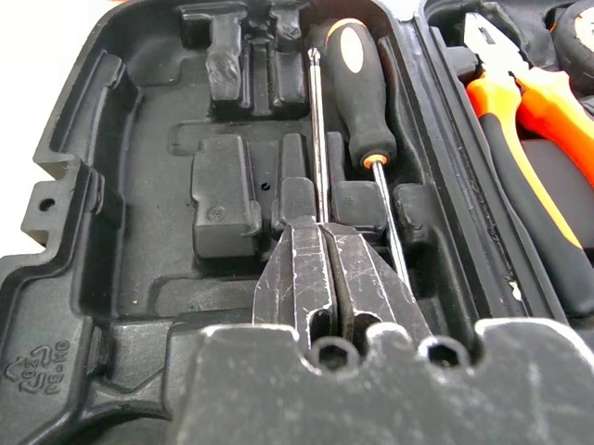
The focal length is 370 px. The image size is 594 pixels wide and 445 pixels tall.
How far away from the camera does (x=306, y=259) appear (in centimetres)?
7.4

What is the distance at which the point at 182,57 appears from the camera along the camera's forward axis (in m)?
0.184

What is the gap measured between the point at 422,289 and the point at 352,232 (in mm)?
49

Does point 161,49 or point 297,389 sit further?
point 161,49

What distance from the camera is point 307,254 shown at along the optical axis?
0.076m

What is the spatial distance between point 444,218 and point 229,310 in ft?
0.252

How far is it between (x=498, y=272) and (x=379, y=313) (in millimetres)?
68

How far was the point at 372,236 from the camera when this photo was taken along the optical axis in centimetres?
12.5

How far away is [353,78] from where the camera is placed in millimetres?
154

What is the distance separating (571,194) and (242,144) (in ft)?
0.412

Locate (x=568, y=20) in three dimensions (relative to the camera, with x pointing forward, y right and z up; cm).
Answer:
(16.7, 12.6, 9.1)

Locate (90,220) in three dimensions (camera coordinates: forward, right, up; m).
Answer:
(0.124, -0.069, 0.000)

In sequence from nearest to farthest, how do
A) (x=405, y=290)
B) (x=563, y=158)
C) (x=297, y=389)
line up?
(x=297, y=389) → (x=405, y=290) → (x=563, y=158)

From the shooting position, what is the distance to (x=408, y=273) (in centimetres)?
12.9

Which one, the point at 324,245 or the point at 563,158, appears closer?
the point at 324,245

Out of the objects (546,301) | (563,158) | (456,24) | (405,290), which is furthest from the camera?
(456,24)

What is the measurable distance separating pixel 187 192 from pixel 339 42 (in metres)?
0.095

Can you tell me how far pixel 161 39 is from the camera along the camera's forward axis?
179 millimetres

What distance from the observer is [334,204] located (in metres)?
0.127

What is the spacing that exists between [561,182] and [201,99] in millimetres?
156

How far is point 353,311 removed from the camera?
6.3 cm

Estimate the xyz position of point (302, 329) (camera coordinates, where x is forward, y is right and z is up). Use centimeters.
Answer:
(6.1, 0.2, -1.8)
